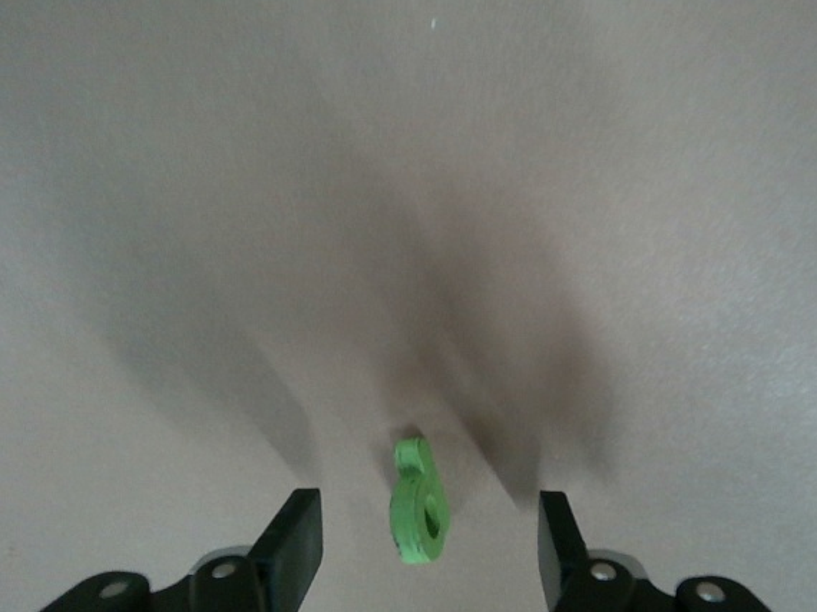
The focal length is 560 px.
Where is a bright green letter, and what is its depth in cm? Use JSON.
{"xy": [420, 503], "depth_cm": 15.4}
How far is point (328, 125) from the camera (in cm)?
14.1
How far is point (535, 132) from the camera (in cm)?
13.4
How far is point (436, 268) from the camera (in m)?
0.148
